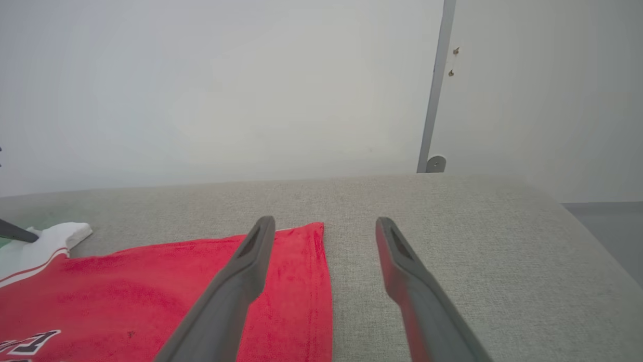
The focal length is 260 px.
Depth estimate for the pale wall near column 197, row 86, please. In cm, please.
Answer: 46.9 cm
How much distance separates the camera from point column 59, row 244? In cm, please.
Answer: 28.1 cm
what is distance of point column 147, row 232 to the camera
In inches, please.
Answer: 12.1 in
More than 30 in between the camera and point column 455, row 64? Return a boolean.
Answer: false
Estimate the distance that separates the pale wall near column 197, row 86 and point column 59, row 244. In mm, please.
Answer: 320 mm
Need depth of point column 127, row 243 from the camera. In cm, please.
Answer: 29.3 cm
